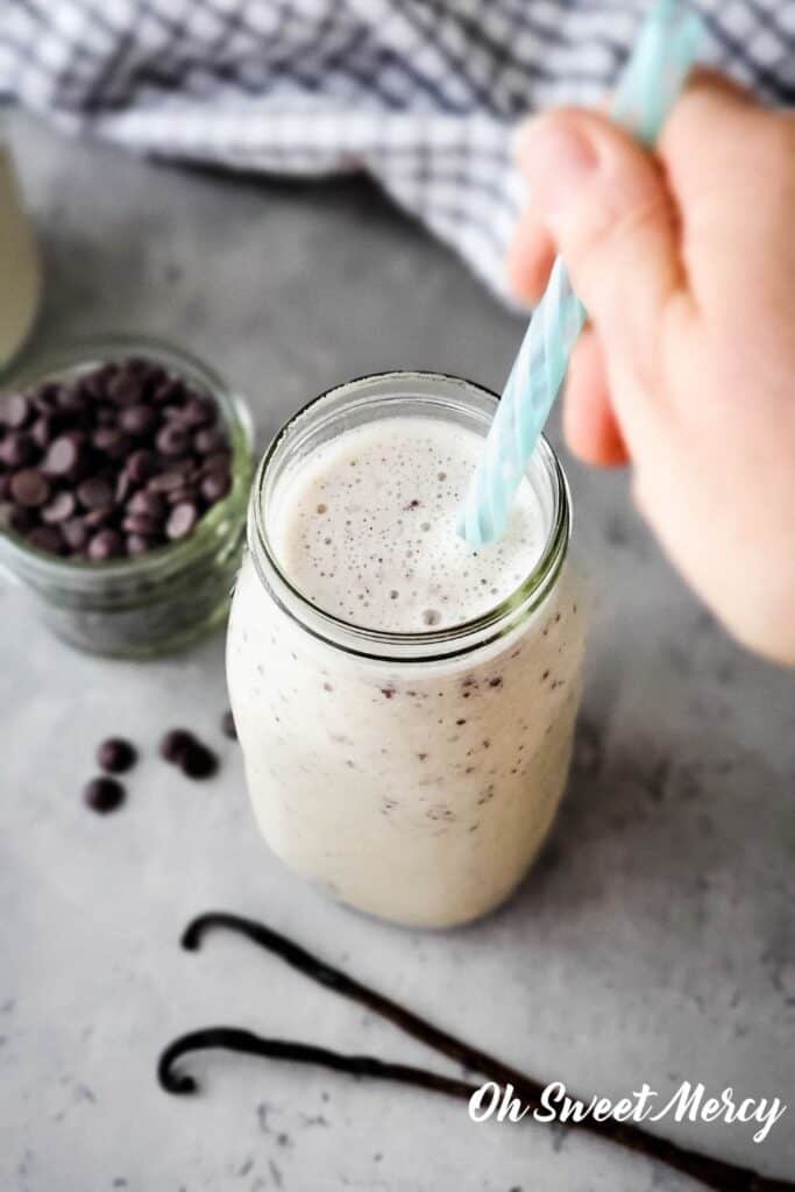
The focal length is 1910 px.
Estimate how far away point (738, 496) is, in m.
0.38
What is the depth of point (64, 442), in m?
0.58
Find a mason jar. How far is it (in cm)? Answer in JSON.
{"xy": [407, 706], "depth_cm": 43.7}
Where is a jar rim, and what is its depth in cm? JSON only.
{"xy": [423, 637], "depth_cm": 41.5}
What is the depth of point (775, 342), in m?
0.37
